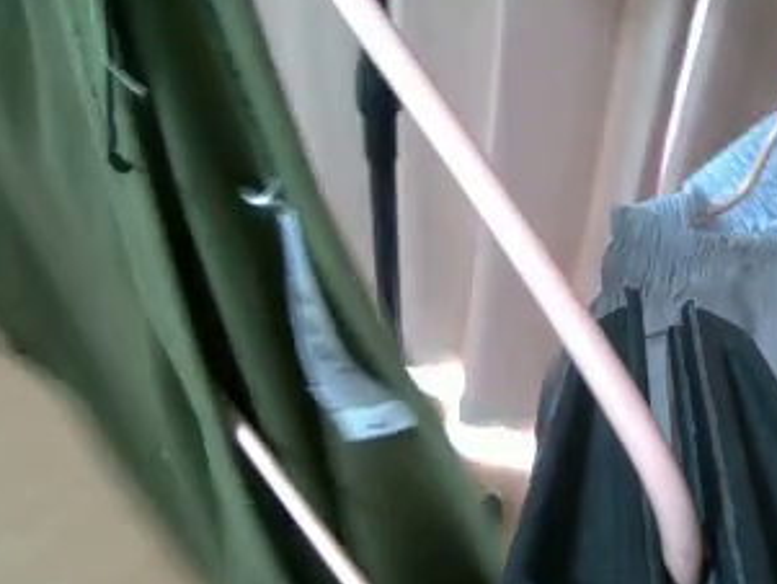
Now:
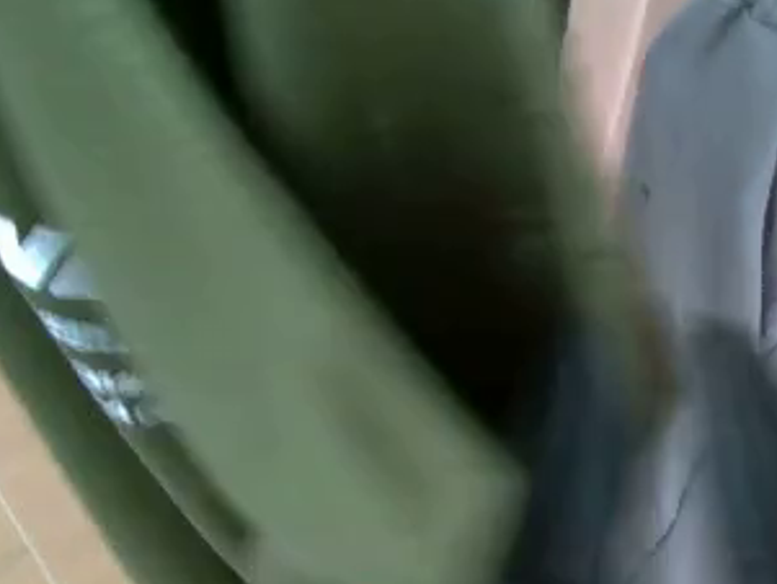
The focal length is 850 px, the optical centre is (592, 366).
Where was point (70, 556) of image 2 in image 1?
out of view
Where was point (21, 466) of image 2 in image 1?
out of view
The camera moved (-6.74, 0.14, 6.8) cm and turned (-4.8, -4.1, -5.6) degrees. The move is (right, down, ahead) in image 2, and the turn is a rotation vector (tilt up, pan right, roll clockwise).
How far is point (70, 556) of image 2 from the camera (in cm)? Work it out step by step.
Same point in image 1: out of view, so can't triangulate
Depth by eye ≈ 114.7 cm
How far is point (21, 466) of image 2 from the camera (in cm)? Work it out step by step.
Same point in image 1: out of view, so can't triangulate
Depth by eye ≈ 121.4 cm
